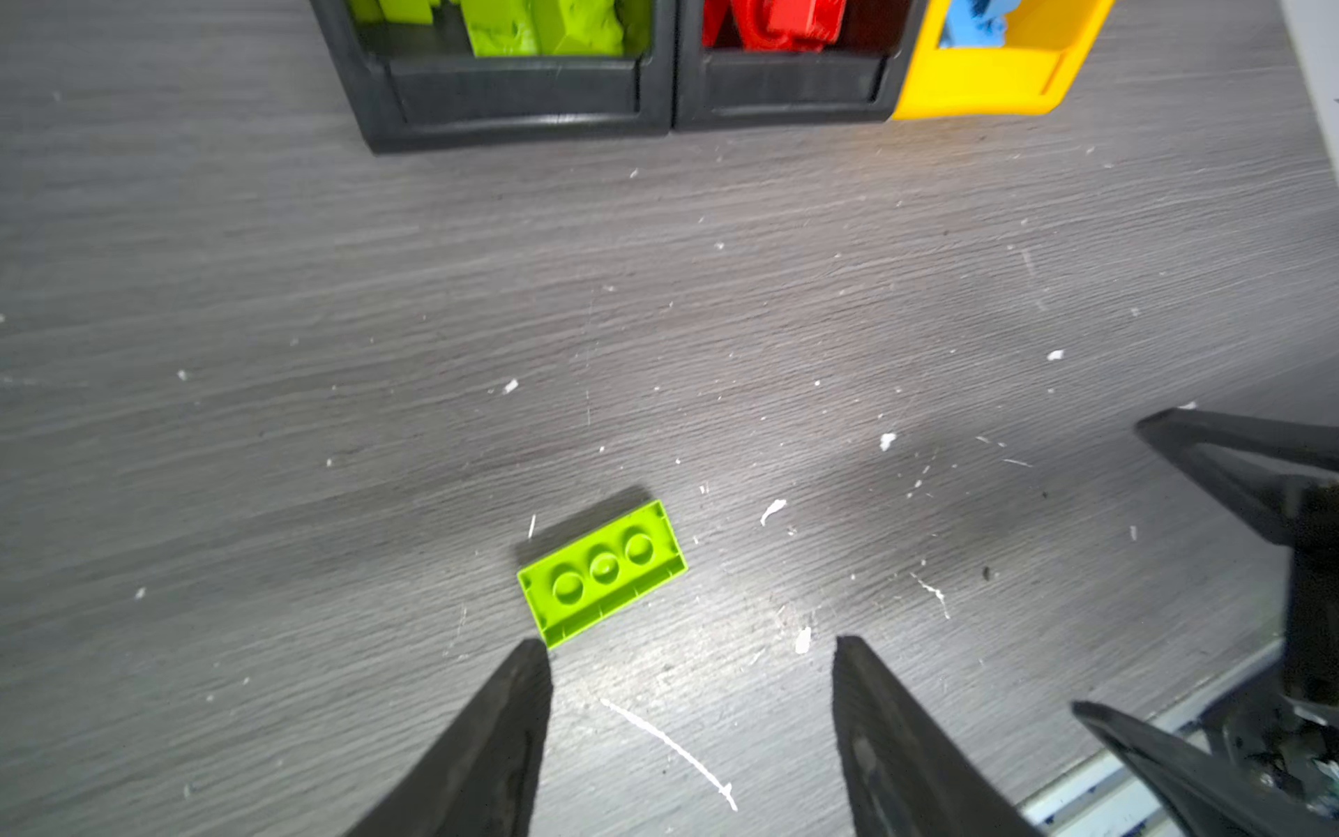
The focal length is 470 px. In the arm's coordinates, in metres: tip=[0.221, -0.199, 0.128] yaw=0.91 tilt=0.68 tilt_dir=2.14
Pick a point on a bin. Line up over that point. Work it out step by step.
Bin: pixel (429, 97)
Going straight down, the gripper lands at: (613, 573)
Gap right in the picture ≈ -0.075 m
Gap up in the picture ≈ 0.166 m
Picture right, in the arm's axes = (cos(yaw), sin(yaw)) = (cos(0.91), sin(0.91)) = (0.614, 0.790)
Picture up, in the arm's axes = (-sin(yaw), cos(yaw)) = (-0.790, 0.614)
Move = gap right × picture right + gap up × picture up = -0.075 × (0.614, 0.790) + 0.166 × (-0.790, 0.614) = (-0.177, 0.043) m
Goal = tip + move = (0.221, -0.199) + (-0.177, 0.043) = (0.044, -0.156) m
Length of the move = √((-0.177)² + 0.043²) = 0.182 m
Lined up before the move (within 0.02 m)? 0.182 ≥ 0.02, so no
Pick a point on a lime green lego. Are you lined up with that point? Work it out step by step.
Lime green lego: pixel (625, 559)
Going straight down, the gripper lands at: (613, 573)
Gap right in the picture ≈ 0.006 m
Gap up in the picture ≈ 0.004 m
Picture right, in the arm's axes = (cos(yaw), sin(yaw)) = (cos(0.91), sin(0.91)) = (0.614, 0.790)
Picture up, in the arm's axes = (-sin(yaw), cos(yaw)) = (-0.790, 0.614)
Move = gap right × picture right + gap up × picture up = 0.006 × (0.614, 0.790) + 0.004 × (-0.790, 0.614) = (0.001, 0.007) m
Goal = tip + move = (0.221, -0.199) + (0.001, 0.007) = (0.222, -0.192) m
Length of the move = √(0.001² + 0.007²) = 0.007 m
Lined up (within 0.02 m)? 0.007 < 0.02, so yes
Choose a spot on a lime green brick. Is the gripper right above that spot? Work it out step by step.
Lime green brick: pixel (504, 39)
Going straight down, the gripper lands at: (613, 573)
Gap right in the picture ≈ -0.054 m
Gap up in the picture ≈ 0.215 m
Picture right, in the arm's axes = (cos(yaw), sin(yaw)) = (cos(0.91), sin(0.91)) = (0.614, 0.790)
Picture up, in the arm's axes = (-sin(yaw), cos(yaw)) = (-0.790, 0.614)
Move = gap right × picture right + gap up × picture up = -0.054 × (0.614, 0.790) + 0.215 × (-0.790, 0.614) = (-0.203, 0.089) m
Goal = tip + move = (0.221, -0.199) + (-0.203, 0.089) = (0.018, -0.110) m
Length of the move = √((-0.203)² + 0.089²) = 0.222 m
Lined up (within 0.02 m)? 0.222 ≥ 0.02, so no
